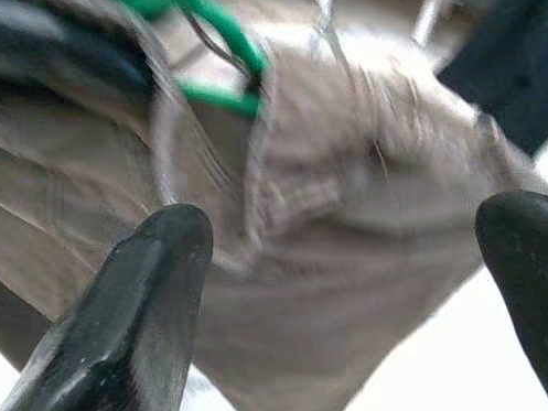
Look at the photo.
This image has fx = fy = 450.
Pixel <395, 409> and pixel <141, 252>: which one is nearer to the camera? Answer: pixel <141, 252>
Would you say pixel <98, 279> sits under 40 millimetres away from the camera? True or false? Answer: false
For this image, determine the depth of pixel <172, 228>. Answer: 80 millimetres
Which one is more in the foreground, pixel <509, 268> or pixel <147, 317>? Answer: pixel <147, 317>
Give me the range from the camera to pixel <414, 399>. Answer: 795 millimetres
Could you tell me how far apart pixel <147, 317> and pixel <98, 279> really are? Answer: 11 millimetres
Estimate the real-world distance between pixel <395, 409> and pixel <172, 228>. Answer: 829 millimetres
